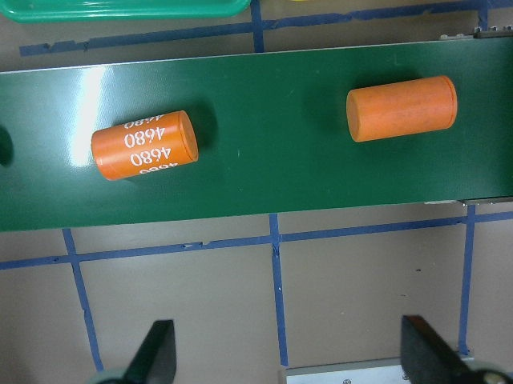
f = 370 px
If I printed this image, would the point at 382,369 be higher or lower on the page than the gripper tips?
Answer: In the image, the point at 382,369 appears lower than the gripper tips.
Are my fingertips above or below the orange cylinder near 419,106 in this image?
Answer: In the image, the fingertips are below the orange cylinder near 419,106.
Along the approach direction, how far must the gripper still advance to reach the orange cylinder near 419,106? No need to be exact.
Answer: About 0.17 metres, forward only.
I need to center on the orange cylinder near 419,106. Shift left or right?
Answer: For the orange cylinder near 419,106, it's right.
